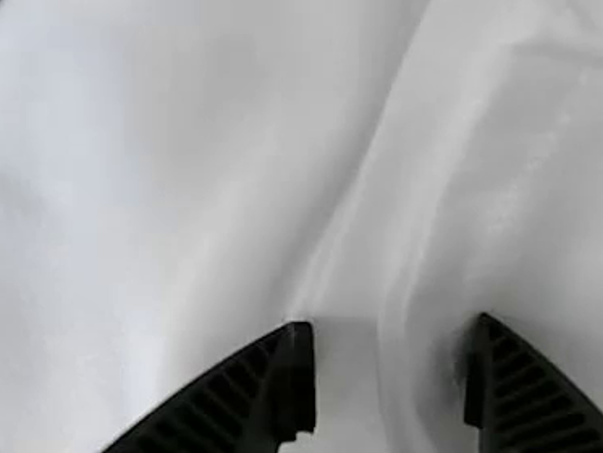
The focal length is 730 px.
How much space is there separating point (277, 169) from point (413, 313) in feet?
0.113

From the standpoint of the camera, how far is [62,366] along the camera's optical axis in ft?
0.472

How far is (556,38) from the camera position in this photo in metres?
0.115

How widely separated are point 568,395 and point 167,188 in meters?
0.077

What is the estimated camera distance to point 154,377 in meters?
0.140

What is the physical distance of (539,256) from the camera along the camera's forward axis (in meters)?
0.122

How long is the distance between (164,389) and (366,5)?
0.259ft

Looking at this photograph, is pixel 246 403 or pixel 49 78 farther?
pixel 49 78

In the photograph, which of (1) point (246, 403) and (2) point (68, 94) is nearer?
(1) point (246, 403)

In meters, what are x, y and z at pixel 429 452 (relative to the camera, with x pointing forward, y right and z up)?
(0.131, 0.023, -0.040)

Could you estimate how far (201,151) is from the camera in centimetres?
13.3

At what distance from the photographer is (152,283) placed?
138 mm

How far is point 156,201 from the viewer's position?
13.6cm

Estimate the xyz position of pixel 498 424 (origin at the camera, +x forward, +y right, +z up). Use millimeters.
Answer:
(97, 26, -26)

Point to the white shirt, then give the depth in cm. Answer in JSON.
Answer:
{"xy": [215, 88], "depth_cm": 13.3}

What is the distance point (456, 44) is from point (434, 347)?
0.170 feet

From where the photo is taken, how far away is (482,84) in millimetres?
118
